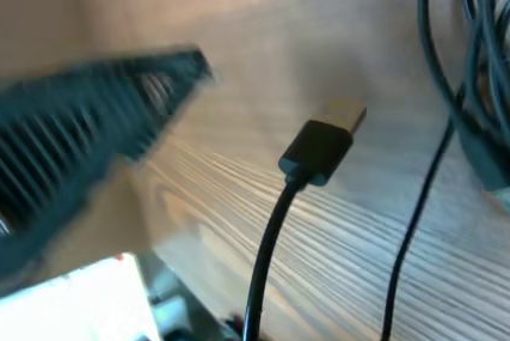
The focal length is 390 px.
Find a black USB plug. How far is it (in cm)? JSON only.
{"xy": [319, 147], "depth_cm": 11.6}
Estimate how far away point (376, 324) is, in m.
0.264
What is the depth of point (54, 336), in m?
2.422
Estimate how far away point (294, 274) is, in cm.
34.0
